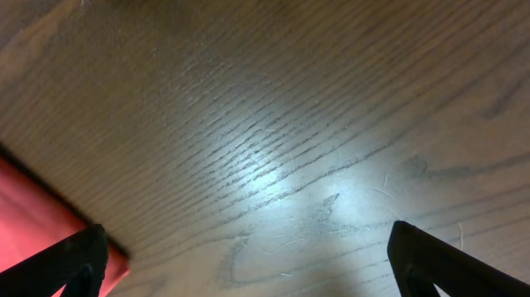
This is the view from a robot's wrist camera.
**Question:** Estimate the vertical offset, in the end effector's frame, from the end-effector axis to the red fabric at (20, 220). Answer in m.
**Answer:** 0.07m down.

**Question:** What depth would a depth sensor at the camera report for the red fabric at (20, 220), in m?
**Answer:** About 0.22m.

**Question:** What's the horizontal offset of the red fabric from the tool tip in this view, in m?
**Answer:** 0.17m to the left.

